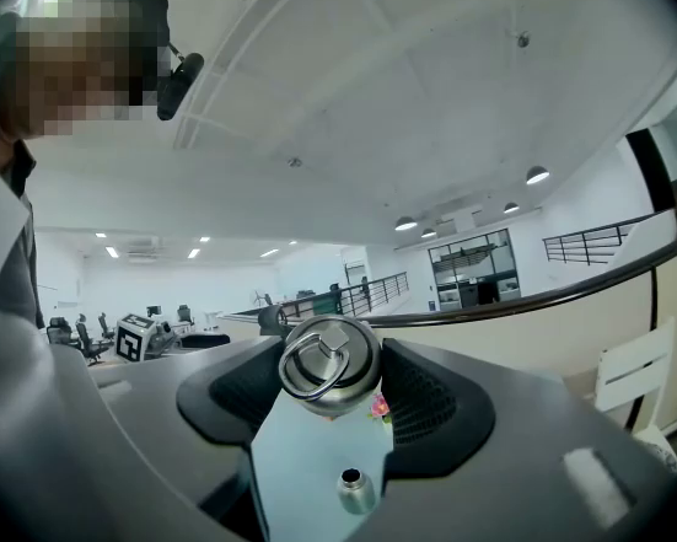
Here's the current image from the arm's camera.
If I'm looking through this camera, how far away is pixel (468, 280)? about 600cm
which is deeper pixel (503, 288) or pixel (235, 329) pixel (503, 288)
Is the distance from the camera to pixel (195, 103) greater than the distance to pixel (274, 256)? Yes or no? no
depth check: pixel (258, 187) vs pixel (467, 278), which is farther pixel (467, 278)
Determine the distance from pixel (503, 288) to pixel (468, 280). about 124cm
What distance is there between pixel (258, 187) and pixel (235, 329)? about 229cm
